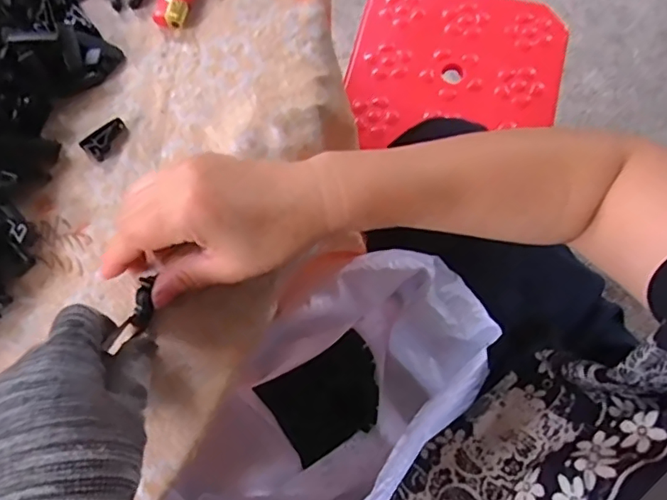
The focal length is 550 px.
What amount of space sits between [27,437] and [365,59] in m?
0.614

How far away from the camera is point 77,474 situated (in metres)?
0.210

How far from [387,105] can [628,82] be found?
73.4cm

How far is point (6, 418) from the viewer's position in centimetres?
21.5

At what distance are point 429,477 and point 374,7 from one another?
1.884ft

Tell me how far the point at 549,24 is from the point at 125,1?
1.769ft

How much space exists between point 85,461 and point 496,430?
0.293 m

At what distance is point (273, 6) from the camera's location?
1.212 feet

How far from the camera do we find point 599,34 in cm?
112.8

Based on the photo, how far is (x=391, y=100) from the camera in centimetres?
68.9

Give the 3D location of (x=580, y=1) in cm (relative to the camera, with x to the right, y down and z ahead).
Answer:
(49.6, -49.9, 112.1)

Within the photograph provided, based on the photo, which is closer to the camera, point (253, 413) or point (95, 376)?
point (95, 376)

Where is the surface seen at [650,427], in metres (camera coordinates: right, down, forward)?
(0.159, 0.089, 0.282)

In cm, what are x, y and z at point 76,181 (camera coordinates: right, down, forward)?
(-16.1, -4.3, 33.4)

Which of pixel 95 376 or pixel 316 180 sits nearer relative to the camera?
pixel 95 376

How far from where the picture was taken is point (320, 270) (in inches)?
20.58

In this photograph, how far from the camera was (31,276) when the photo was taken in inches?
12.54

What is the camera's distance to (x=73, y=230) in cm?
32.5

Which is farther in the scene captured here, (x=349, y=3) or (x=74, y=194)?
(x=349, y=3)

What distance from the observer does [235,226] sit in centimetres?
27.4

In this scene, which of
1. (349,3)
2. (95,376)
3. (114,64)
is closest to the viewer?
(95,376)

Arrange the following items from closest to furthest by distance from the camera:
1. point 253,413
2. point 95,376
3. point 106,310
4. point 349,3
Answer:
point 95,376, point 106,310, point 253,413, point 349,3

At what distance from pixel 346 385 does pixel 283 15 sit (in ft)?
2.179
